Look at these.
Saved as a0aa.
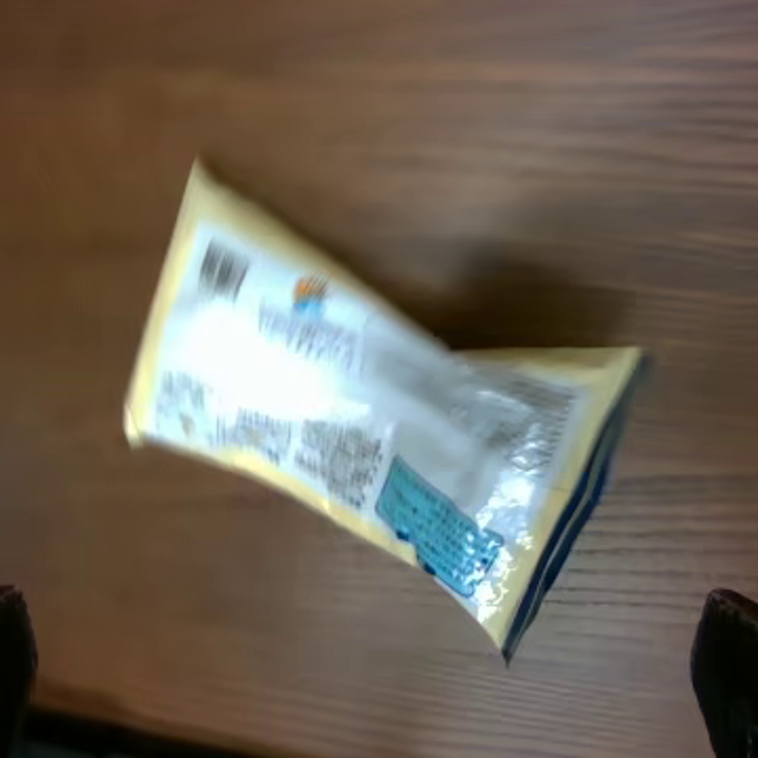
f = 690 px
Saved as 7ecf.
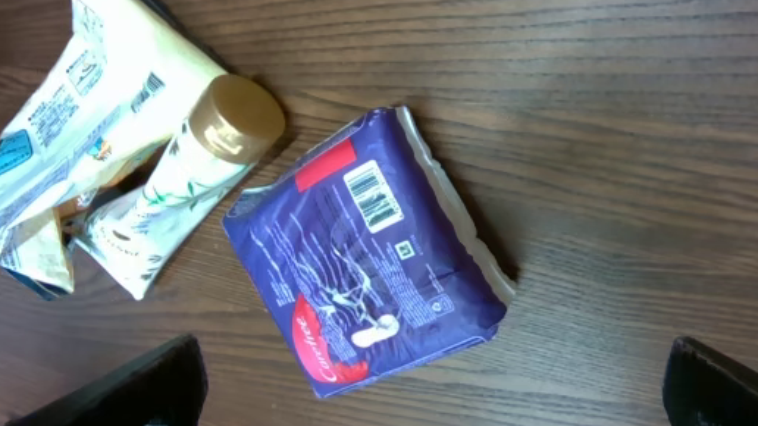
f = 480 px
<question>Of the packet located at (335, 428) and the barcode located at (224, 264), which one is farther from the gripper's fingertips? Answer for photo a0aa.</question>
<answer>the barcode</answer>
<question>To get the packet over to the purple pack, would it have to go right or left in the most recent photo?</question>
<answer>right</answer>
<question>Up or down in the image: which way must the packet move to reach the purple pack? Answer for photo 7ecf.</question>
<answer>down</answer>
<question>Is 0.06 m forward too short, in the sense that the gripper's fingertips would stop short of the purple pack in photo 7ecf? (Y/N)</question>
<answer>Y</answer>
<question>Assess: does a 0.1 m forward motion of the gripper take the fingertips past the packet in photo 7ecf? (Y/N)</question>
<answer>N</answer>
